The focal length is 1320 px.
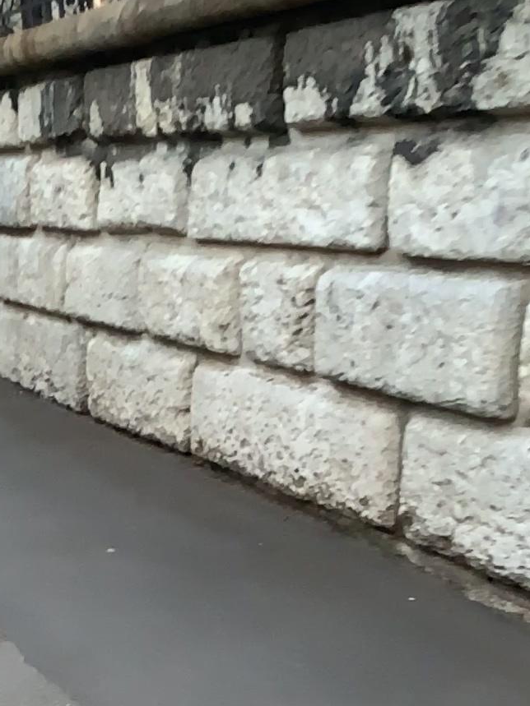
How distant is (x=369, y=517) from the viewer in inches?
177

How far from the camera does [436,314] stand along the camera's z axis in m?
4.15

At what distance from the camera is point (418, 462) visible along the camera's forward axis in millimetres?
4262

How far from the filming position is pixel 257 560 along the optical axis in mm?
4367

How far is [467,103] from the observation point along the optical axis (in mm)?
4052

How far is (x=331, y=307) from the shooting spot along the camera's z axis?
15.3ft

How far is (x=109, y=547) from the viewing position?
14.8ft
